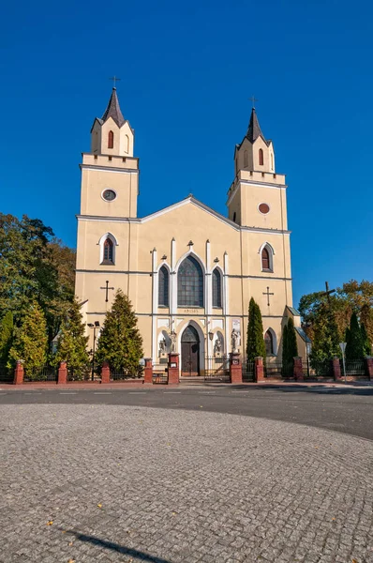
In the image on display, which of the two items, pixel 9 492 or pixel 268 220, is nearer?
pixel 9 492

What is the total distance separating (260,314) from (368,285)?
20898mm

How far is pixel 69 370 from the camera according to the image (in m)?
24.5

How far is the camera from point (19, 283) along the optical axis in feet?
90.8

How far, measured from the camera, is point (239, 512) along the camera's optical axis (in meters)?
4.17

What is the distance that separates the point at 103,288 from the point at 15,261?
248 inches

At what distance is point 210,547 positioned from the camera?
11.4ft

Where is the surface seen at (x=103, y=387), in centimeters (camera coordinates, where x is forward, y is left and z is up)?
(2273, 466, -592)

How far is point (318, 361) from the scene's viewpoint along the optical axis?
28.3 metres

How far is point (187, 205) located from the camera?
31875 mm

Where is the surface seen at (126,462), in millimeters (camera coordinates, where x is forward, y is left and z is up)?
(6133, 901, -2732)

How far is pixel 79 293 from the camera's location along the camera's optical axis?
2873 cm

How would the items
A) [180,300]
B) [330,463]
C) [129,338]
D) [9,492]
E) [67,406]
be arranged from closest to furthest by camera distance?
[9,492]
[330,463]
[67,406]
[129,338]
[180,300]

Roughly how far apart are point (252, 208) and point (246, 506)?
30.0m

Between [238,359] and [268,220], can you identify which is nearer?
[238,359]

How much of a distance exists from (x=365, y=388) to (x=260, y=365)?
21.4 feet

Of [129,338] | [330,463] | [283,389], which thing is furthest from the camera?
[129,338]

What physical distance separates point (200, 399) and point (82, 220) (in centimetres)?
1852

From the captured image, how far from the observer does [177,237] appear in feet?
102

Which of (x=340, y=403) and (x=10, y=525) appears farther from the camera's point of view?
(x=340, y=403)

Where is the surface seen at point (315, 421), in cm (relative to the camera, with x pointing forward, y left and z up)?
(1004, -319, -347)

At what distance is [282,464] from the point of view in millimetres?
6023

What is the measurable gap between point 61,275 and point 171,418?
26464 millimetres
